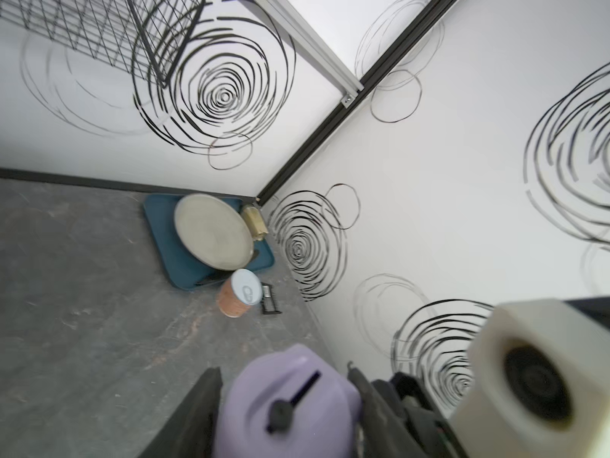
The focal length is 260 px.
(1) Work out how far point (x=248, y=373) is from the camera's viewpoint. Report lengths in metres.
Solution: Approximately 0.078 m.
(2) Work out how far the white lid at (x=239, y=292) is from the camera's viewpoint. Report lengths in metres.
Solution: Approximately 0.494 m.
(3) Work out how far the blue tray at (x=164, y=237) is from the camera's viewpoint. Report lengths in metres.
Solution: Approximately 0.499 m.
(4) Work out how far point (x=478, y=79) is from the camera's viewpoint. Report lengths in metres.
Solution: Approximately 0.559 m.
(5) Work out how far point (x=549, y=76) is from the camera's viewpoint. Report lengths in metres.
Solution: Approximately 0.502 m.
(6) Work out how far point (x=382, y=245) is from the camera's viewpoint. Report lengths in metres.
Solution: Approximately 0.669 m.
